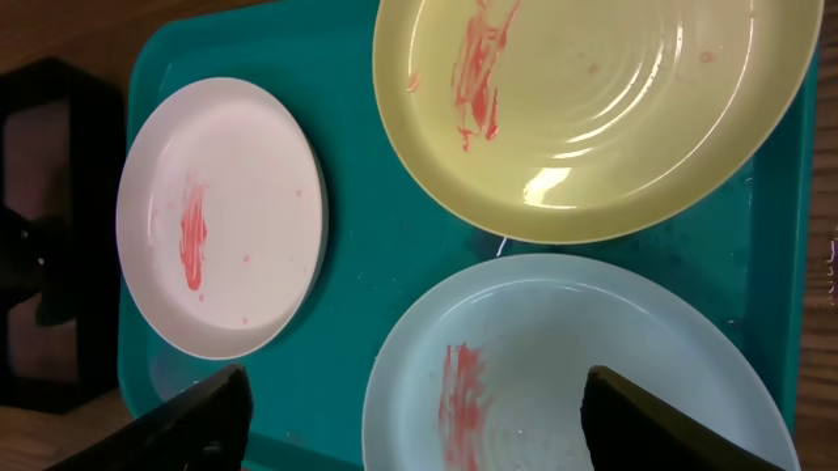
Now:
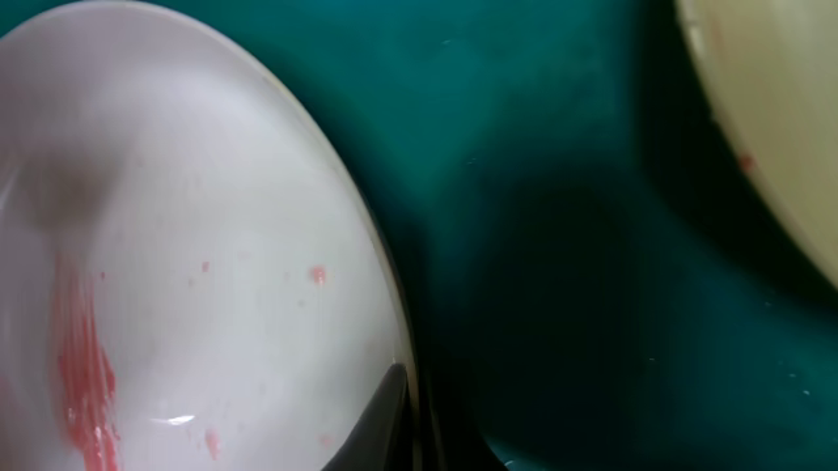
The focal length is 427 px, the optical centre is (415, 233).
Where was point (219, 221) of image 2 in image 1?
[260, 187]
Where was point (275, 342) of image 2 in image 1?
[282, 234]
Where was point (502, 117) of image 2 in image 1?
[361, 143]
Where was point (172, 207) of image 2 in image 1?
[240, 182]
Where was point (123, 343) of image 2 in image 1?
[215, 245]
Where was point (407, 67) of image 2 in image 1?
[331, 126]
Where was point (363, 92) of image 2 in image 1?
[316, 135]
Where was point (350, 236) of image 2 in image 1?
[311, 189]
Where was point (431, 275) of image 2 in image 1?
[339, 201]
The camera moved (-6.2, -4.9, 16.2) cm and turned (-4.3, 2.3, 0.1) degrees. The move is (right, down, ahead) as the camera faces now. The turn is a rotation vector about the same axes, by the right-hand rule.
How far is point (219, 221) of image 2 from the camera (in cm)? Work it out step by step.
In image 1: (260, 187)
Lens distortion: small
With the camera's turn undone = (260, 187) rotated by (4.3, -2.3, -0.1) degrees = (238, 154)
Parallax in y = 154 - 221 = -67 px
Pixels from centre = 154 - 233 = -79 px
Depth = (focal length * move down - pixels from centre * move ahead) / parallax = (427 * (-4.9) - (-79) * 16.2) / (-67) = (-2092.3 - (-1279.8)) / (-67) = -812.5 / (-67) = 12.1 cm
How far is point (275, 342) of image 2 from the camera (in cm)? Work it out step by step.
In image 1: (282, 234)
Lens distortion: small
With the camera's turn undone = (282, 234) rotated by (4.3, -2.3, -0.1) degrees = (263, 202)
Parallax in y = 202 - 342 = -140 px
Pixels from centre = 202 - 233 = -31 px
Depth = (focal length * move down - pixels from centre * move ahead) / parallax = (427 * (-4.9) - (-31) * 16.2) / (-140) = (-2092.3 - (-502.2)) / (-140) = -1590.1 / (-140) = 11.4 cm
